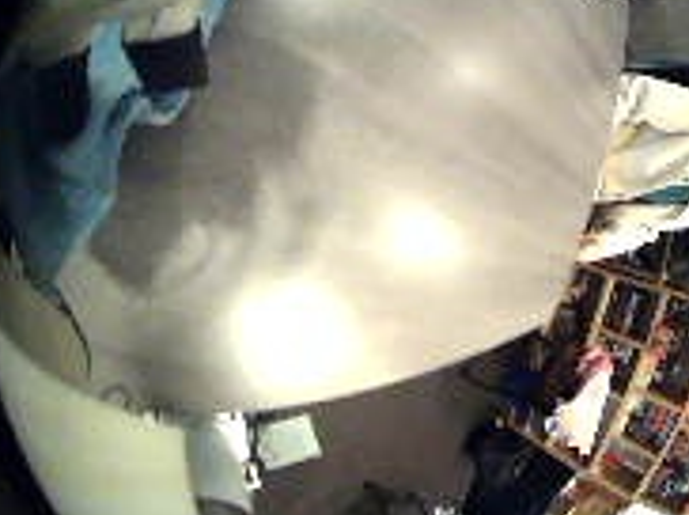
- the spot at (588,172) depth (from camera): 35.4 cm
- farther from camera (the spot at (531,384) vs the spot at (266,176)): the spot at (531,384)
- the spot at (425,376) camera distance: 139.1 cm
- true distance the spot at (531,384) to the spot at (395,179): 182.7 cm
- the spot at (395,179) camera depth: 26.0 cm
- est. distance the spot at (425,376) to the spot at (338,357): 127.1 cm
- the spot at (592,130) distance from lens: 32.9 cm
